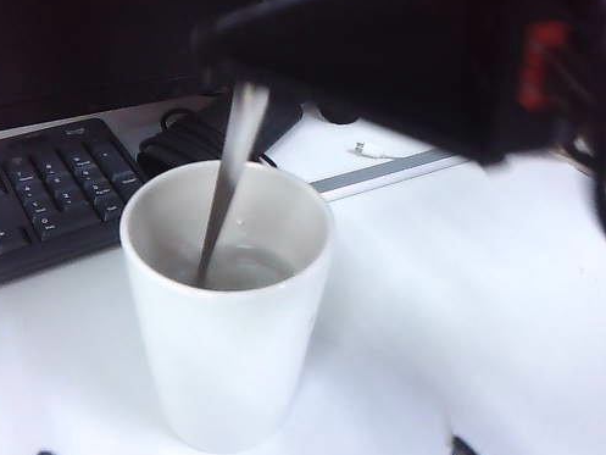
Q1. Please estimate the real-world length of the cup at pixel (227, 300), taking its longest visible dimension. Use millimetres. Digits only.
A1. 134

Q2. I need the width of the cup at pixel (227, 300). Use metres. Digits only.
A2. 0.073

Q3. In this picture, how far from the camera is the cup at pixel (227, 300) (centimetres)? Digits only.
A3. 18.3

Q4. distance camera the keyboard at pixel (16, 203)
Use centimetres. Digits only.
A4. 34.4

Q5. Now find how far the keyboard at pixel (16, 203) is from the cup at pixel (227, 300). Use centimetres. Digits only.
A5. 22.6

